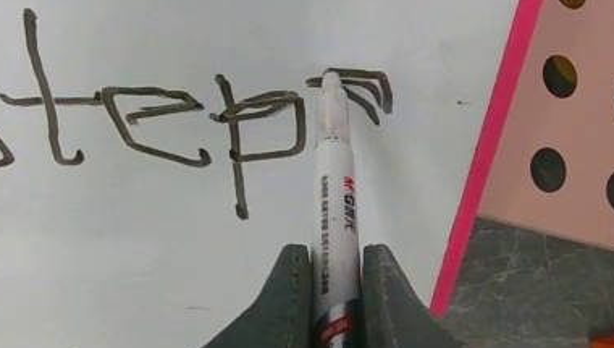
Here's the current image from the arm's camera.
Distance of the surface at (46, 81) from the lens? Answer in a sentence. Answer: The range from the camera to the surface at (46, 81) is 19.1 centimetres.
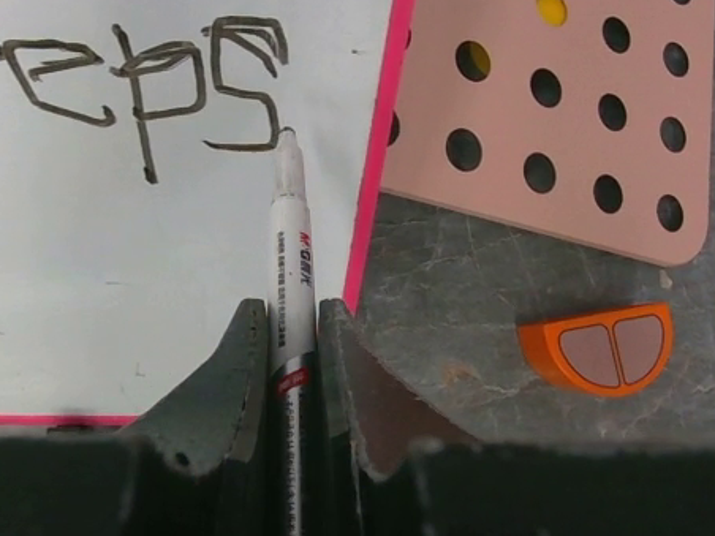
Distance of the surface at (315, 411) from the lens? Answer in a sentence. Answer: The range from the camera to the surface at (315, 411) is 9.1 centimetres.
